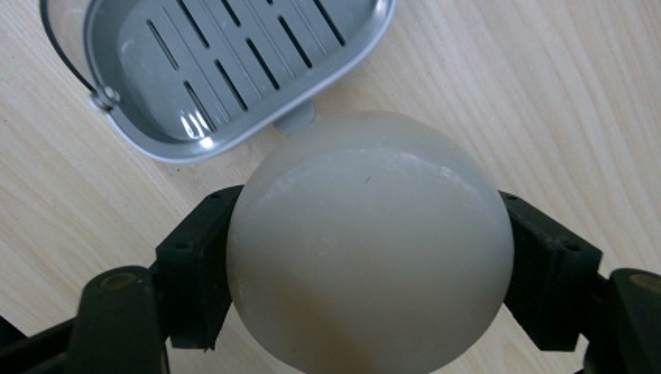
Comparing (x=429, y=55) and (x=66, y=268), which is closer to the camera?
(x=429, y=55)

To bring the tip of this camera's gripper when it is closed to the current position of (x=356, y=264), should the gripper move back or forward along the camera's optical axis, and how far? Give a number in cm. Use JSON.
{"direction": "back", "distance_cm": 4.1}

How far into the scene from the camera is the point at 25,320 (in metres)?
0.213

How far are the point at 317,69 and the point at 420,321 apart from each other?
11.7cm

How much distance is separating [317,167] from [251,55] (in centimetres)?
12.3

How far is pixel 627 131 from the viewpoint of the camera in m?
0.200

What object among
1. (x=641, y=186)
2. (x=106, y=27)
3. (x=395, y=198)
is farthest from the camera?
(x=641, y=186)

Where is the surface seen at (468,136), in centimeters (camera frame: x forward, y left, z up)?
(19.5, -8.0, 2.9)

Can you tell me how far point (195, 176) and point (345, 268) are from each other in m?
0.146

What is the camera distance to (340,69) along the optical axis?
15.0 cm

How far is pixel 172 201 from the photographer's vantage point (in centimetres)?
19.6

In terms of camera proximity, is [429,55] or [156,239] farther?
[156,239]

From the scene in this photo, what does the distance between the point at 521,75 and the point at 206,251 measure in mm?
192

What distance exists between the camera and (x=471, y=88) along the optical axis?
0.614 ft

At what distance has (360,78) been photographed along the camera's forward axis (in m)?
0.182

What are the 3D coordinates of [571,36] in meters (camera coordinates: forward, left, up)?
(0.183, -0.131, 0.082)

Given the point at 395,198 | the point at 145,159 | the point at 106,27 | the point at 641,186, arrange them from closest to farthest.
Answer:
the point at 395,198, the point at 106,27, the point at 145,159, the point at 641,186

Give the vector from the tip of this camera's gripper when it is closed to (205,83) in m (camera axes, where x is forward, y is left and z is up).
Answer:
(0.058, 0.072, 0.059)

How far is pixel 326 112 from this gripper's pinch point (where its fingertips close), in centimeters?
8.9

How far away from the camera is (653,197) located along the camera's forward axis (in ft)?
0.703

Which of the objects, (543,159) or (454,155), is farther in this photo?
(543,159)

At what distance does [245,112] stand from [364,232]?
123 millimetres

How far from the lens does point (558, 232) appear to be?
72 mm

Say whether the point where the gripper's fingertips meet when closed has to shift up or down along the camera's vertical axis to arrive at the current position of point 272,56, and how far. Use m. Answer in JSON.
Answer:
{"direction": "up", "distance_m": 0.071}

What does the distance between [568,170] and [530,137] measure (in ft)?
0.112

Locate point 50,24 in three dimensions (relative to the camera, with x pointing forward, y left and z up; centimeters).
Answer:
(16.8, 13.9, 8.1)

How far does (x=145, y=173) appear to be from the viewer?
190mm
